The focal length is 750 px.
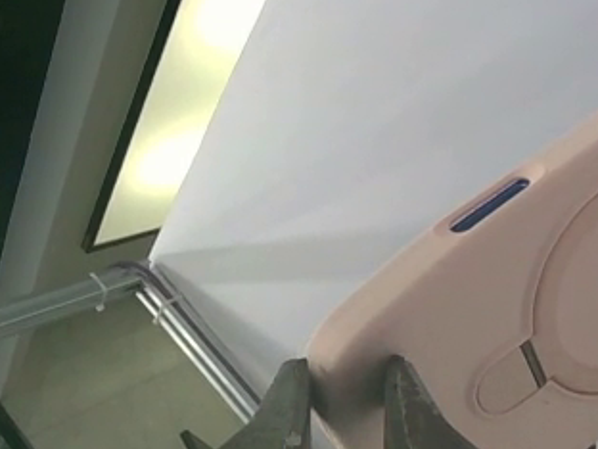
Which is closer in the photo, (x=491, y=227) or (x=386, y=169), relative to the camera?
(x=491, y=227)

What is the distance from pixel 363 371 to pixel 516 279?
0.122 feet

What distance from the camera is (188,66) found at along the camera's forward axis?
2.52 metres

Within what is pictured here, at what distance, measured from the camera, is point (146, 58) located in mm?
2503

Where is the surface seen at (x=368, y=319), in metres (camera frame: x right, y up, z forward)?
(0.013, -0.017, 0.134)

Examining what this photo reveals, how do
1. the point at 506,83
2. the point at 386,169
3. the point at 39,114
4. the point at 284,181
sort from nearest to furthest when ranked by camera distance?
the point at 506,83, the point at 386,169, the point at 284,181, the point at 39,114

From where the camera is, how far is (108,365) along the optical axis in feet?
11.15

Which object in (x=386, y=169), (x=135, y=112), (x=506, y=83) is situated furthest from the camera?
(x=135, y=112)

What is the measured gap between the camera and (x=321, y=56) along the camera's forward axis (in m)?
0.74

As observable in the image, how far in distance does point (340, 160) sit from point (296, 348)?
234mm

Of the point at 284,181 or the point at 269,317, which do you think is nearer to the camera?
the point at 284,181

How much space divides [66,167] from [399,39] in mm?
1942

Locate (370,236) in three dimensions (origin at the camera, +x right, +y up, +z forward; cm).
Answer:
(7.2, -1.3, 74.6)

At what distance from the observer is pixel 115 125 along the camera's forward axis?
8.463 feet

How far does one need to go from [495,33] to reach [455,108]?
0.237 ft

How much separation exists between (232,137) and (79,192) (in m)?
1.91

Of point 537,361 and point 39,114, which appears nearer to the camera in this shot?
point 537,361

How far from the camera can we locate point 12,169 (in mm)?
2555

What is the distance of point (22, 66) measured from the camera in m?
2.29

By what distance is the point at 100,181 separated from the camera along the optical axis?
2.73 metres

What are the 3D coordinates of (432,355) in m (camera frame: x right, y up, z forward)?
(0.026, -0.025, 0.141)

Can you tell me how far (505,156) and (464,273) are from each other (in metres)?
0.51

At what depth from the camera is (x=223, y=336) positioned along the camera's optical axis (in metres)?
0.94
